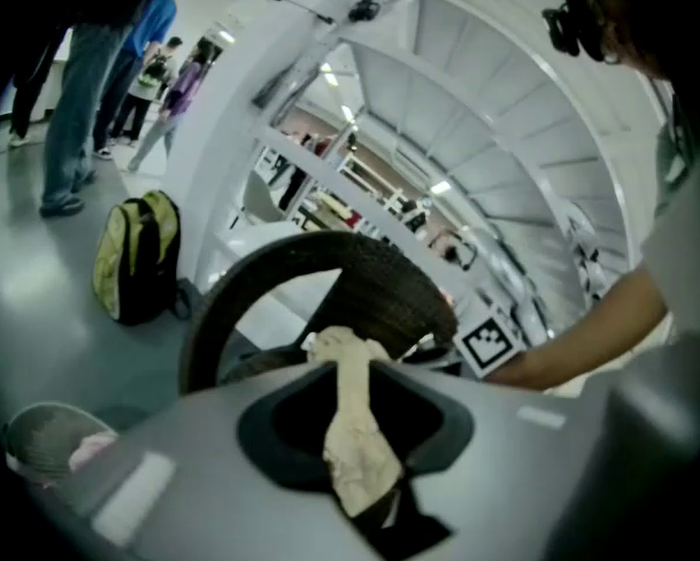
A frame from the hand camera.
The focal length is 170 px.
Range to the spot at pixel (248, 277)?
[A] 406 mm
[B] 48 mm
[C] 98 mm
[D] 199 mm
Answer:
[D] 199 mm
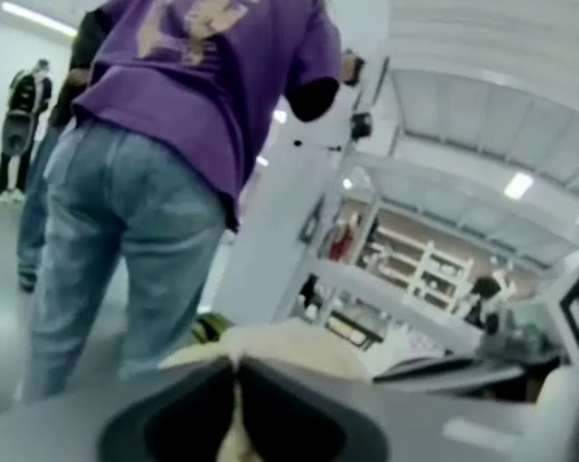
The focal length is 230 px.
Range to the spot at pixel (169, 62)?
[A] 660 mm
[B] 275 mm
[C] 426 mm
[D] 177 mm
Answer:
[B] 275 mm
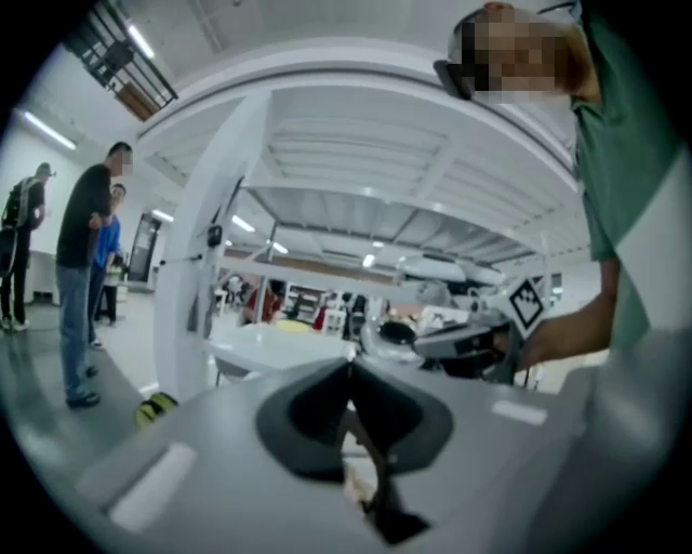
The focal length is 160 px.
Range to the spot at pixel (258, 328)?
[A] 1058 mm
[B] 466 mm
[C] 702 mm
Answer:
[A] 1058 mm
